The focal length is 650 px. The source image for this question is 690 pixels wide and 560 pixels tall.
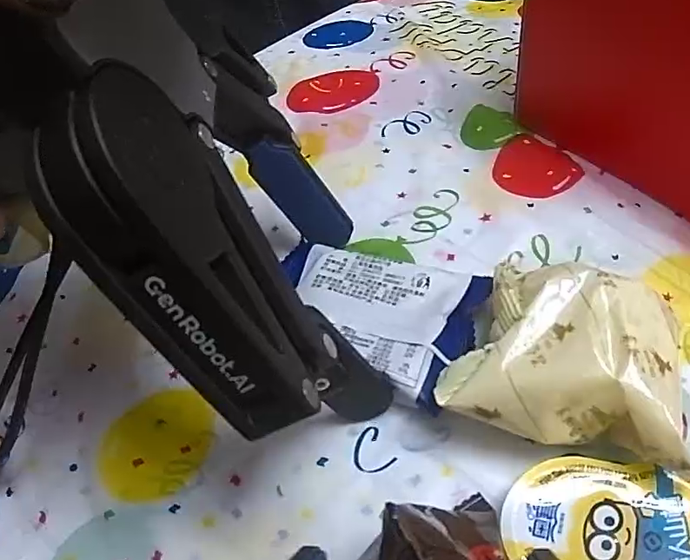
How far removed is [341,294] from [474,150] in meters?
0.11

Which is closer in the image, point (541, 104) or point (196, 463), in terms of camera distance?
point (196, 463)

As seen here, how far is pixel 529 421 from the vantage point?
177mm

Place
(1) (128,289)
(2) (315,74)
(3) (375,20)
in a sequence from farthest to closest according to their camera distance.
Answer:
(3) (375,20), (2) (315,74), (1) (128,289)

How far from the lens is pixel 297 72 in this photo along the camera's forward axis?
1.208ft

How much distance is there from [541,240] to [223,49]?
14.3 cm

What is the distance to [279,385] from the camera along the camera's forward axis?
13.4 centimetres

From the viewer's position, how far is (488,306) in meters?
0.22

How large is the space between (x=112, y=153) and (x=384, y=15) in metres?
0.35

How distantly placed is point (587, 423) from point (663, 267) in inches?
3.66

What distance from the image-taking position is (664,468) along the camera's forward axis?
173 mm

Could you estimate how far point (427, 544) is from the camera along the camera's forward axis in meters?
0.15

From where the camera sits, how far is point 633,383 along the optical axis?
0.543 ft

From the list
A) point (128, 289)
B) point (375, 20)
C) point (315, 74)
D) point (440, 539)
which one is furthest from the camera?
point (375, 20)

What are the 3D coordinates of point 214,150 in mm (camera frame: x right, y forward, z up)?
(-32, 157, 33)

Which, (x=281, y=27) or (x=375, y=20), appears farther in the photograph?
(x=281, y=27)

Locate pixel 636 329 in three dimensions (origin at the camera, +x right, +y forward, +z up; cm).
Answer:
(8.4, 17.5, -1.2)

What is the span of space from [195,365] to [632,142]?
216mm

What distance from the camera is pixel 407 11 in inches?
16.37

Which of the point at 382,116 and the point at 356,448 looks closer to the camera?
the point at 356,448

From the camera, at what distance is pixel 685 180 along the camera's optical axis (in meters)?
0.25

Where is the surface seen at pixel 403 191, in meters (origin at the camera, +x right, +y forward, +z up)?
(0.025, 0.283, 0.039)

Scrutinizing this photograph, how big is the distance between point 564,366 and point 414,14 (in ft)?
1.03
